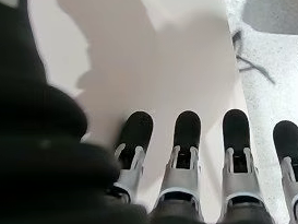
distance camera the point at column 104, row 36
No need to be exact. Roughly 16 cm
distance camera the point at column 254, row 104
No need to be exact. Roughly 58 cm
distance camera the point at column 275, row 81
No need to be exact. Roughly 57 cm
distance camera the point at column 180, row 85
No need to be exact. Roughly 25 cm
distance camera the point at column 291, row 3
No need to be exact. Roughly 55 cm
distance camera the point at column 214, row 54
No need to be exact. Roughly 39 cm
